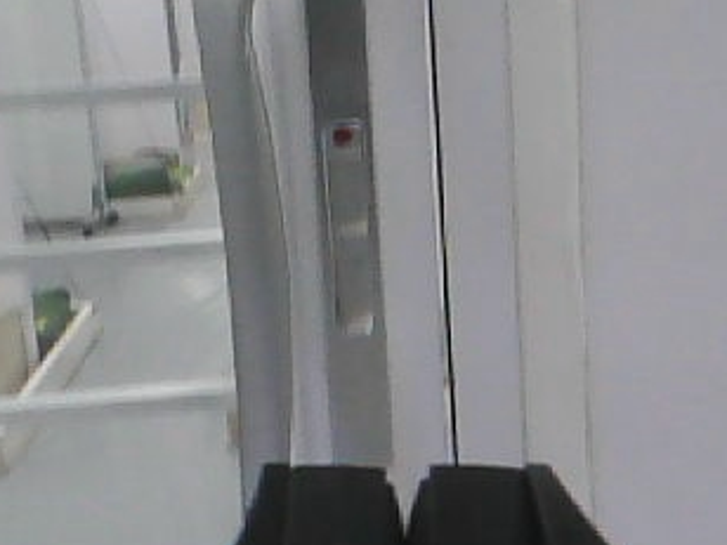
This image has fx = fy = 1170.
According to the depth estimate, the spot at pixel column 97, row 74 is 0.532 meters from the camera.
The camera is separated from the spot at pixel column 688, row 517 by 0.554 meters.
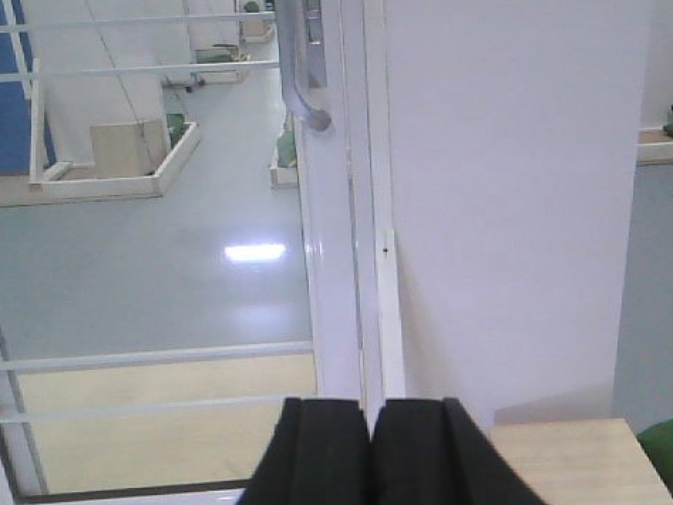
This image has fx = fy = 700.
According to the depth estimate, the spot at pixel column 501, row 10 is 1.014 meters from the camera.
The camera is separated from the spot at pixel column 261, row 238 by 1.145 meters.
